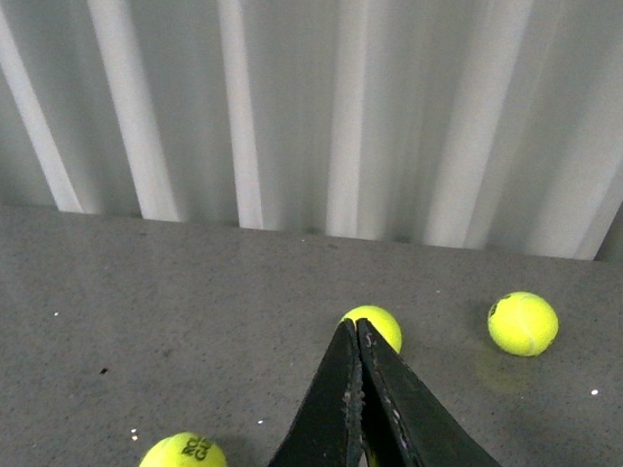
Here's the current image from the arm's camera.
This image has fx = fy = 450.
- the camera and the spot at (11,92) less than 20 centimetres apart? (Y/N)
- N
